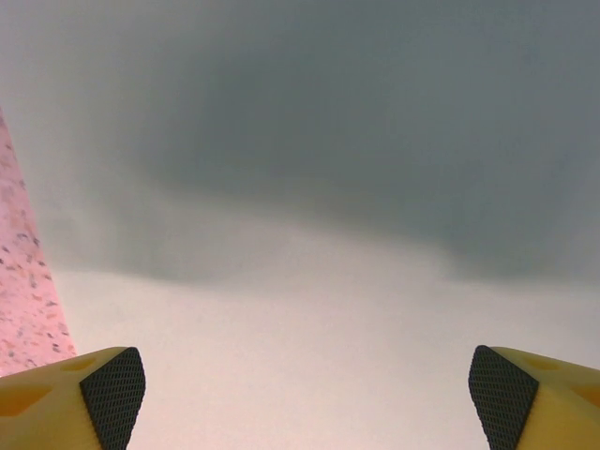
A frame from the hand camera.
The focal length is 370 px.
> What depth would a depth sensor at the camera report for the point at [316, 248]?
About 0.111 meters
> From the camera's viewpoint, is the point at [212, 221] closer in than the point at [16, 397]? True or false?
False
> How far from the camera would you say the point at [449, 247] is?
About 0.110 meters
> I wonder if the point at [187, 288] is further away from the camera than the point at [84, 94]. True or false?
True
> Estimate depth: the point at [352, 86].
About 0.094 meters
